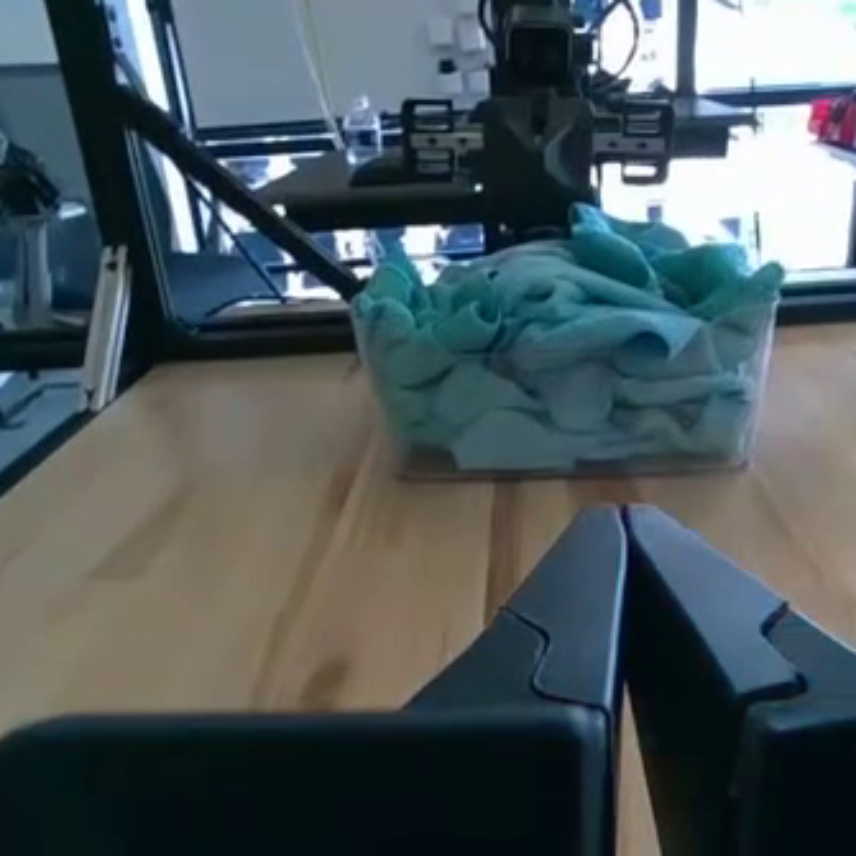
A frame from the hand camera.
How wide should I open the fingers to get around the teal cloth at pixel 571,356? 13.6 cm.
